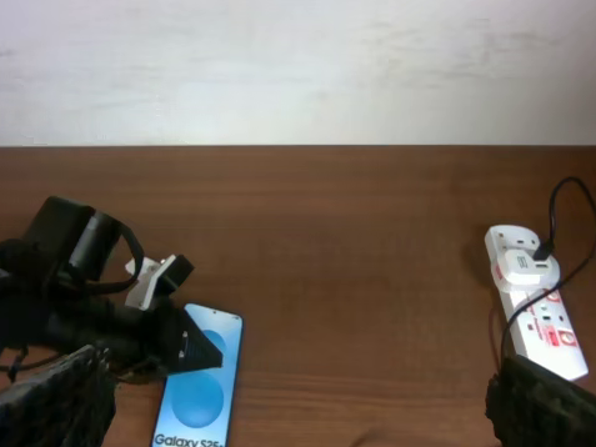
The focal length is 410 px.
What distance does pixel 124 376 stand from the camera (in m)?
0.385

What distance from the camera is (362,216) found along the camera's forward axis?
59.8 centimetres

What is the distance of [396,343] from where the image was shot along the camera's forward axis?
47.8 centimetres

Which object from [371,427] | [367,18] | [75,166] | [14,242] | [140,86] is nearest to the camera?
[14,242]

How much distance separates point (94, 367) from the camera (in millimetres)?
89

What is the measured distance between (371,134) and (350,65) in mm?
134

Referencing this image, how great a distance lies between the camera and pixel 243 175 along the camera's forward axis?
65.8 cm

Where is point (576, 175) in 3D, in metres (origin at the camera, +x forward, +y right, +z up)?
(0.639, 0.449, 0.077)

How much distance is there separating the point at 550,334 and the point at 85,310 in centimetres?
48.3

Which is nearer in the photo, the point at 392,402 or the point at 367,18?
the point at 392,402

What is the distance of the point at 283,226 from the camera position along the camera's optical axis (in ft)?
1.937

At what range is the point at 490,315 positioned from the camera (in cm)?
49.7

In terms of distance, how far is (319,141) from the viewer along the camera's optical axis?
2.268 ft

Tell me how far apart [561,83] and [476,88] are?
0.408 feet

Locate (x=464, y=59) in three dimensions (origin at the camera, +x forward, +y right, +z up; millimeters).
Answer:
(564, 235, 232)

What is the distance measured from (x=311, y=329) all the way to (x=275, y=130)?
1.115ft

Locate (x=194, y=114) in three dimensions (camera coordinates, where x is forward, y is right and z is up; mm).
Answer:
(653, -166, 175)

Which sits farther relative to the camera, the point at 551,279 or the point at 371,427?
the point at 551,279

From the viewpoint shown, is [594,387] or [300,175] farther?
[300,175]

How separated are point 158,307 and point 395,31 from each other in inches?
17.85

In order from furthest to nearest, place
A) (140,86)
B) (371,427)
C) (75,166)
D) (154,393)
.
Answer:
(75,166) → (140,86) → (154,393) → (371,427)

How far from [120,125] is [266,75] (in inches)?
10.46

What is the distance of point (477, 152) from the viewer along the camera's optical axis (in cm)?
67.5
